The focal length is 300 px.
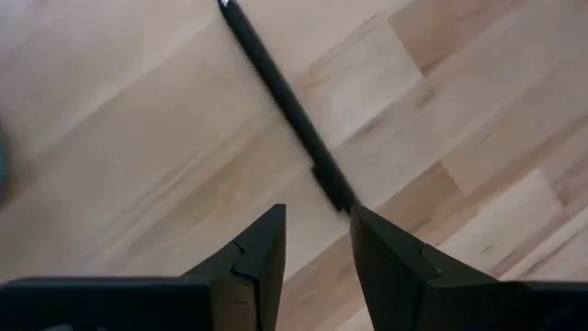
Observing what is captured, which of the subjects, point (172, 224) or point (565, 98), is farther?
point (565, 98)

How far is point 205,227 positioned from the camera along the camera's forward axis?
0.537 feet

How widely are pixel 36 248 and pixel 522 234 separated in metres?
0.28

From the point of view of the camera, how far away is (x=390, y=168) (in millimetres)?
174

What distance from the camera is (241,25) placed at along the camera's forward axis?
0.15 metres

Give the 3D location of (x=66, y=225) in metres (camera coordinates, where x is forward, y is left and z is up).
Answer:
(0.155, 0.121, -0.030)

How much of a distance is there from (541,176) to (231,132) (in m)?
0.20

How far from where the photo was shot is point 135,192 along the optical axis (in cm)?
15.8

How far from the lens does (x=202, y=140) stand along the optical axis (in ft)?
0.52

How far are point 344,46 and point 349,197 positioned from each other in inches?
3.32

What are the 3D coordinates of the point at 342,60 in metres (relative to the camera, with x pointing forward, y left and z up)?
(0.165, -0.026, 0.060)

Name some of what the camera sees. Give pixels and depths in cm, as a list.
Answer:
- black pen (287, 102): 16.1 cm

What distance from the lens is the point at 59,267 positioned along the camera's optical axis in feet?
0.51

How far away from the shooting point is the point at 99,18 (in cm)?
14.8

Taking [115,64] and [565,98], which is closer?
[115,64]

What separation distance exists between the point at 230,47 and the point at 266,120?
43 mm

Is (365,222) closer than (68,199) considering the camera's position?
Yes

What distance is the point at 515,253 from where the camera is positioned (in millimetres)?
190
